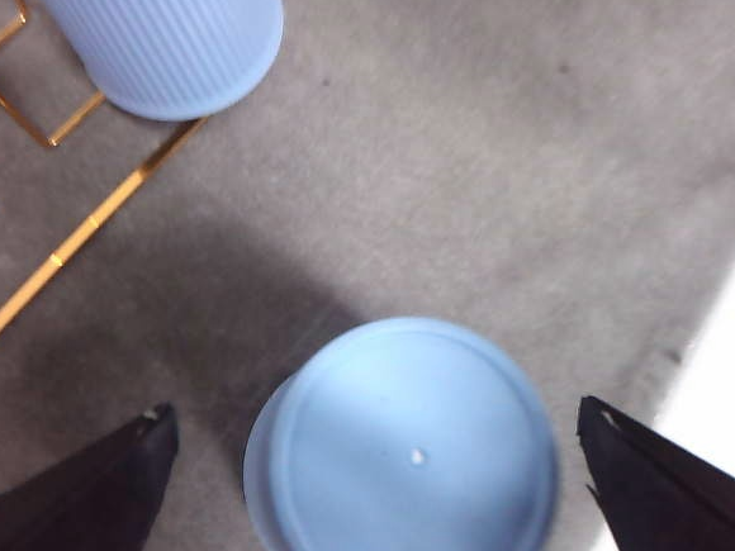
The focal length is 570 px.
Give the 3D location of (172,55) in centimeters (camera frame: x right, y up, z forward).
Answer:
(-6.7, 7.6, 20.2)

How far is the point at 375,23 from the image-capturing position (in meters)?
0.306

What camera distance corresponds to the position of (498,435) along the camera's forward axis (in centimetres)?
11.4

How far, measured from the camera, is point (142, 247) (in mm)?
250

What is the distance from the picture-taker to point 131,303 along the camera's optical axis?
0.794 ft

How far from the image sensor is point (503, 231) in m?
0.275

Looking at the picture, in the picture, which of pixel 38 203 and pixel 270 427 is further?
pixel 38 203

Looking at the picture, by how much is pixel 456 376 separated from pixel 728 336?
0.719 ft

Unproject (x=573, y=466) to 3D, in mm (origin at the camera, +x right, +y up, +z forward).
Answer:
(87, -81, 242)

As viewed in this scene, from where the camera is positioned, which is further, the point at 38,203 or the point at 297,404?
the point at 38,203

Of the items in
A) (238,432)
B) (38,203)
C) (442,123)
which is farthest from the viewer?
(442,123)

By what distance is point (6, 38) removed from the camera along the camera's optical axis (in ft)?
0.899

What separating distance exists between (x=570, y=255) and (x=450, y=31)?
13.8cm

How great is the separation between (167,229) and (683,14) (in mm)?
315

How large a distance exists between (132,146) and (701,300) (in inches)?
10.93

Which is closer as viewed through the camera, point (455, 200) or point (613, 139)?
point (455, 200)

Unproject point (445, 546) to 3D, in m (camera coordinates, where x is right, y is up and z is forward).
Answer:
(0.014, -0.050, 0.105)

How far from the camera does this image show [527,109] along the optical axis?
30.1 centimetres

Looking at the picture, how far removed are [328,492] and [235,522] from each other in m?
0.135

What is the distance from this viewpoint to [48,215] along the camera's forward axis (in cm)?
25.0

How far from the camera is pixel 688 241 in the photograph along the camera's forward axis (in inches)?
11.28

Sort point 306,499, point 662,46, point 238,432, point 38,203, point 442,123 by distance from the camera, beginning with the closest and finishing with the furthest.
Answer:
1. point 306,499
2. point 238,432
3. point 38,203
4. point 442,123
5. point 662,46

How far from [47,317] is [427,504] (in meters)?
0.192
